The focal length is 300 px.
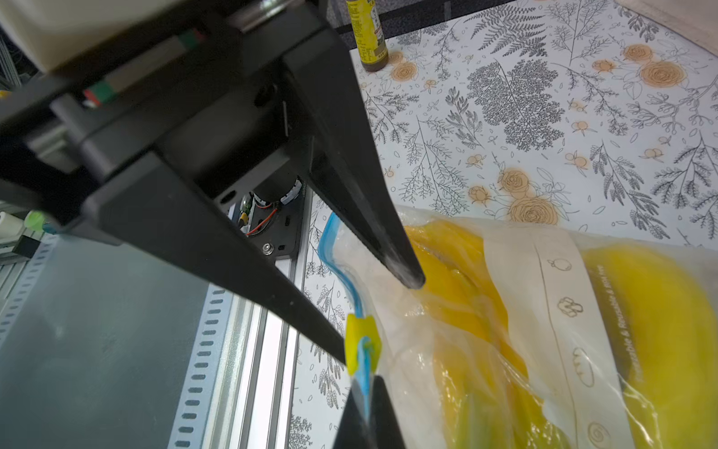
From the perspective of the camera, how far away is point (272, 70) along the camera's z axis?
79mm

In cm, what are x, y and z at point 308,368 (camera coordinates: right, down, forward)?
(-5.0, 13.3, 30.1)

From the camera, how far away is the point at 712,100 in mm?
307

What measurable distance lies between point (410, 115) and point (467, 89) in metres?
0.082

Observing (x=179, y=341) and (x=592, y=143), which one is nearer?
(x=592, y=143)

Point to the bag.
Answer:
(557, 323)

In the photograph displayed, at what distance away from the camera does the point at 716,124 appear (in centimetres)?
29.6

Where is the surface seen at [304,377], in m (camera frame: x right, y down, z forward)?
(-0.052, 0.139, 0.298)

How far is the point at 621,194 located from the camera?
0.956 ft

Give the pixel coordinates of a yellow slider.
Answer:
(362, 336)

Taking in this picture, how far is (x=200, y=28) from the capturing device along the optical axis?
75 mm

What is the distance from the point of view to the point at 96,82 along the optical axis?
6.8 cm

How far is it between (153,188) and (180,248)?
0.049ft

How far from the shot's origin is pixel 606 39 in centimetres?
38.1

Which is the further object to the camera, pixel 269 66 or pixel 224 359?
pixel 224 359

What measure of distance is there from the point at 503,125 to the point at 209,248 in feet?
1.241

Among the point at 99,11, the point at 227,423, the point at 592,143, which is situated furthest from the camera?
the point at 592,143

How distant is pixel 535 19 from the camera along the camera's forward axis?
433 mm

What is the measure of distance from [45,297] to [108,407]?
231mm
